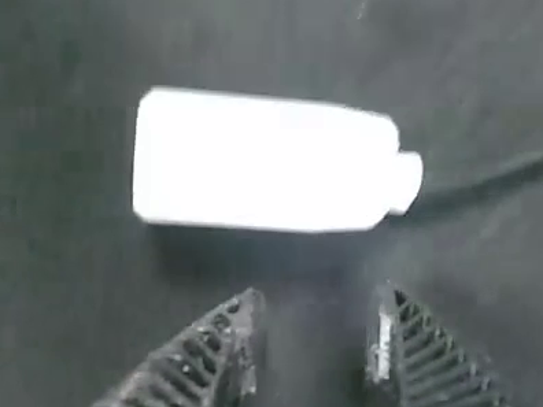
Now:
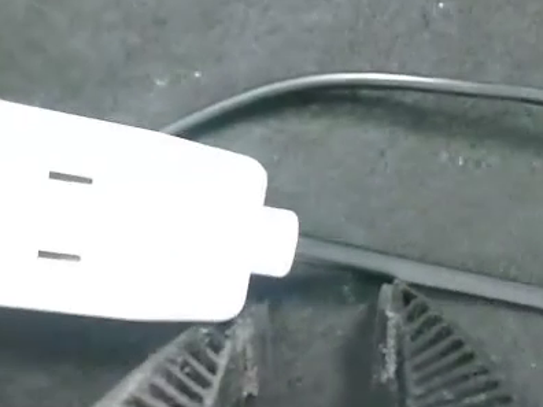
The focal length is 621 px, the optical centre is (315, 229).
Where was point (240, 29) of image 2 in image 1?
out of view
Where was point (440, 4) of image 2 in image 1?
out of view
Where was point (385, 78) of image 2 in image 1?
out of view
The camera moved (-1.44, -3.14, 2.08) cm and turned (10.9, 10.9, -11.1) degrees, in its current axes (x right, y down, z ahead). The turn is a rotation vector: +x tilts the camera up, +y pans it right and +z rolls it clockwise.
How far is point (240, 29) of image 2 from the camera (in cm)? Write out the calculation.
Same point in image 1: out of view, so can't triangulate
Depth by eye ≈ 12.4 cm
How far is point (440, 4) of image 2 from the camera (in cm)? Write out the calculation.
Same point in image 1: out of view, so can't triangulate
Depth by eye ≈ 13.4 cm
